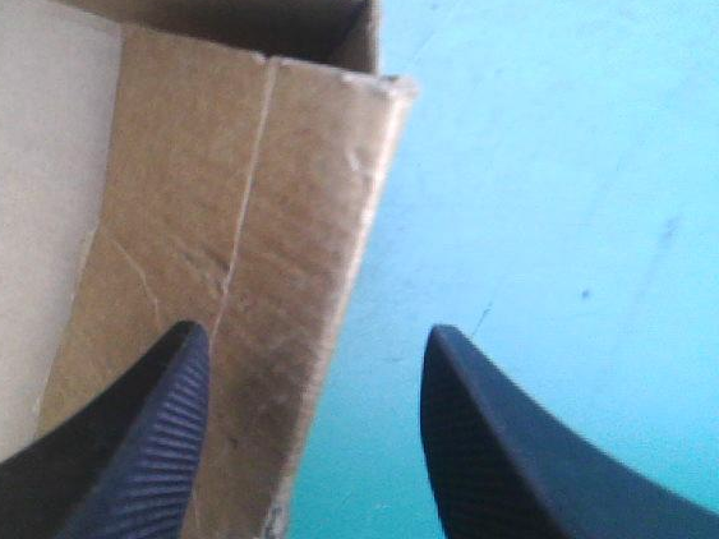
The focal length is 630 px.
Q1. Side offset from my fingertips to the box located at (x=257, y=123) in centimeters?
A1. Left: 1.2 cm.

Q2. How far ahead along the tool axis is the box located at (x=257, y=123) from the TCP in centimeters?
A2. 2.2 cm.

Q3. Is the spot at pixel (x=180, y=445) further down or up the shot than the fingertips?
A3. Down.

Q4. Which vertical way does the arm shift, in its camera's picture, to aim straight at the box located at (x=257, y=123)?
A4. Up.

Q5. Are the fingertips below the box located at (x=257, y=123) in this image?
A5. Yes.

